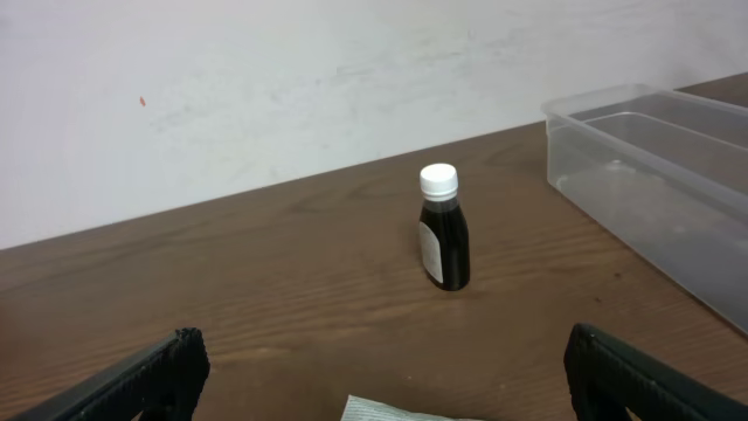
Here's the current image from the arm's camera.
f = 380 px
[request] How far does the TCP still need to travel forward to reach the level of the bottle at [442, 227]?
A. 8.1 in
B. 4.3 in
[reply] A
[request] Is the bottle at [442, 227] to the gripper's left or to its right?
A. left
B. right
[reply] B
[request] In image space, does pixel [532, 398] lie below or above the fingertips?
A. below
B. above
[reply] A
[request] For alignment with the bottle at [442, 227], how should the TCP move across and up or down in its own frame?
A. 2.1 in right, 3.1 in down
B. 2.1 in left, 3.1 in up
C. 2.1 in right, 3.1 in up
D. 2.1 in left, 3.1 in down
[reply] A
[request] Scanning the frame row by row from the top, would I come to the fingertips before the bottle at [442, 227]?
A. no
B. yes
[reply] A
